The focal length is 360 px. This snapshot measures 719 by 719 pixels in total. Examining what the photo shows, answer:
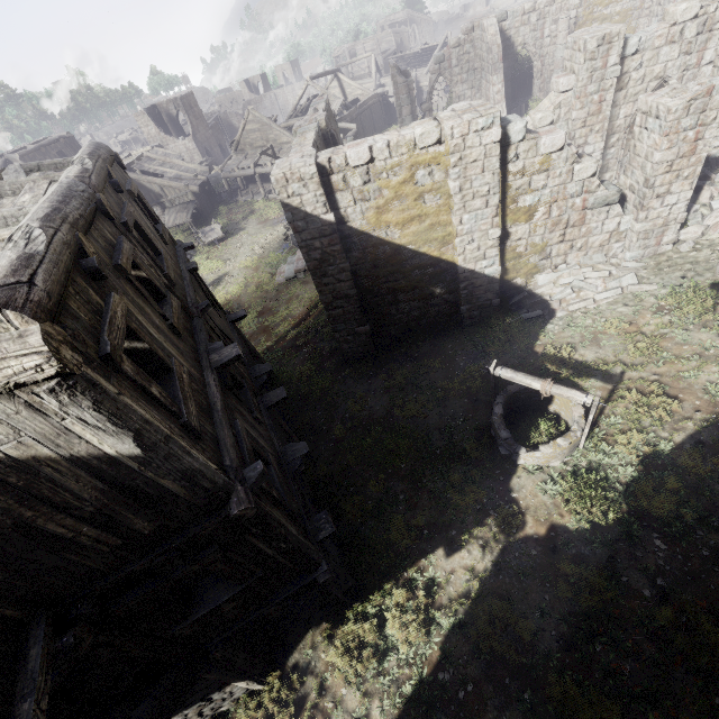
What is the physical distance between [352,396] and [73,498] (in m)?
10.3

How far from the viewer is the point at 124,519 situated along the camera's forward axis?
361 centimetres

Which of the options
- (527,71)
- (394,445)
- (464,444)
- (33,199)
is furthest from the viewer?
(527,71)

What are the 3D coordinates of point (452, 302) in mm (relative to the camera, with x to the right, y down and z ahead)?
(3354, -2053, 13008)

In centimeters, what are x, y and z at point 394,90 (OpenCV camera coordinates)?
(236, -1796, 2400)

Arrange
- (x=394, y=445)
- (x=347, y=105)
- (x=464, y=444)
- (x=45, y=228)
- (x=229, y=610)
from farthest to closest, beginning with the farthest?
1. (x=347, y=105)
2. (x=394, y=445)
3. (x=464, y=444)
4. (x=229, y=610)
5. (x=45, y=228)

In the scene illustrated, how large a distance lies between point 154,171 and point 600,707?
138ft

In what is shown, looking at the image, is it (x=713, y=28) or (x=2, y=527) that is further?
(x=713, y=28)

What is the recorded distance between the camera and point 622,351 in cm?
952

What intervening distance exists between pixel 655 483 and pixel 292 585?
7191mm

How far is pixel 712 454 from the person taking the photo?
7.05 meters

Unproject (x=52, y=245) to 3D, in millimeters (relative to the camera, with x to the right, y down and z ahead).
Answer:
(-3003, -1114, 3514)

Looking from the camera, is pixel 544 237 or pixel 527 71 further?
pixel 527 71

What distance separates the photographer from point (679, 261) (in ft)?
35.9

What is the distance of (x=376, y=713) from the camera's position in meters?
6.23

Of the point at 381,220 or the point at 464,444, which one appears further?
the point at 381,220

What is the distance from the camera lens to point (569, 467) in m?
8.04

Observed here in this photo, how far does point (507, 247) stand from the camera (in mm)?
11555

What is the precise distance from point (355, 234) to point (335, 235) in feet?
2.18

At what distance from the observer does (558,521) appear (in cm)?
735

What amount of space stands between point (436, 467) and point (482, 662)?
4158 millimetres

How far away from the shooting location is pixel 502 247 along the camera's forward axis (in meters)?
11.5

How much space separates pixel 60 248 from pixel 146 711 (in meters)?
5.51
